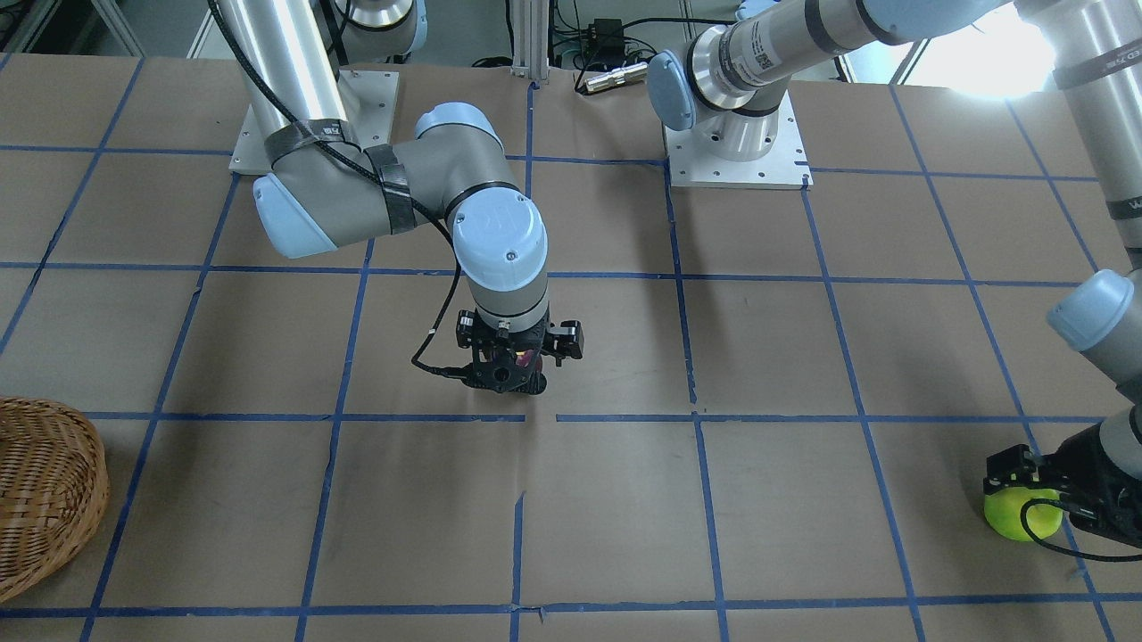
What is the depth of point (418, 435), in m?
0.833
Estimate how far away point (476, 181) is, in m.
0.544
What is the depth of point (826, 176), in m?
1.100
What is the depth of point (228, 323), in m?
0.904
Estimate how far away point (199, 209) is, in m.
1.003
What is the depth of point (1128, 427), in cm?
61.4
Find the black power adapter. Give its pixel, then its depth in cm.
(603, 40), 228.6 cm
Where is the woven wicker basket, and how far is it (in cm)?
(54, 476), 76.8 cm
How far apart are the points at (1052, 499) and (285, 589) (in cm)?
92.8
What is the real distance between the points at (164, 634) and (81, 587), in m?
0.121
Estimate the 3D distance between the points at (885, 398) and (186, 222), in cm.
110.5
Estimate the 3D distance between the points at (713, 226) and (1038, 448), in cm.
56.3
